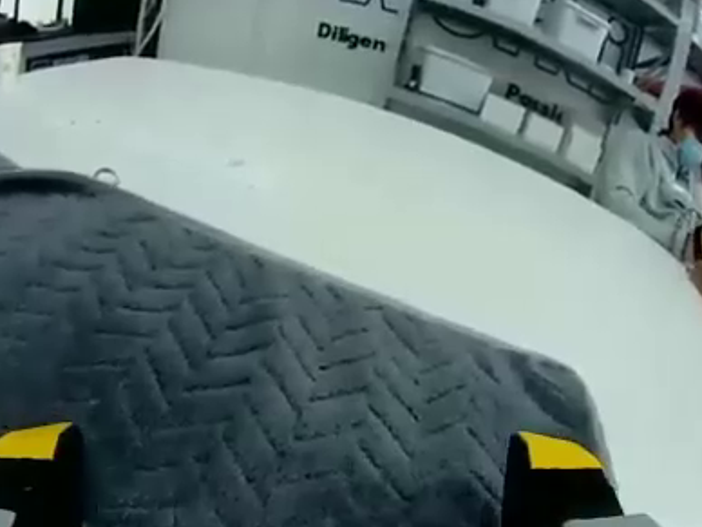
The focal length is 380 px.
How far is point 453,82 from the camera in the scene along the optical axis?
1902mm

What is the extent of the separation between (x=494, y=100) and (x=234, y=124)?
5.977ft

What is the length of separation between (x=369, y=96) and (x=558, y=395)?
2.49 meters

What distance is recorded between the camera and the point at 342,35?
2206mm

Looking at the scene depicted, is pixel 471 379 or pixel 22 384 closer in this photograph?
pixel 22 384

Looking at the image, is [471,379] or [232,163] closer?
[471,379]

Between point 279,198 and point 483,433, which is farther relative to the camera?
point 279,198

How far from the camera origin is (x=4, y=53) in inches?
17.19

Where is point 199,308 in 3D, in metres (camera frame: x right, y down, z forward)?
(-0.072, 0.022, 0.172)

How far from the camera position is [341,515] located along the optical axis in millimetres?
111

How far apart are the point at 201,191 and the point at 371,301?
0.17 m

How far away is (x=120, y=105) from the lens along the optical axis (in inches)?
17.74

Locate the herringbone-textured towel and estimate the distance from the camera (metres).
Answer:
(227, 372), 0.148 metres

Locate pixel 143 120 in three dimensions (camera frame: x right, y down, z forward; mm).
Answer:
(-259, -187, 414)

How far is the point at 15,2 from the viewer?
251.1cm

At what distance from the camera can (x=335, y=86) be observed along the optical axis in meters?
2.39

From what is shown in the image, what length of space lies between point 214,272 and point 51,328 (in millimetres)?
92

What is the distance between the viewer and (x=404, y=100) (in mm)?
1922
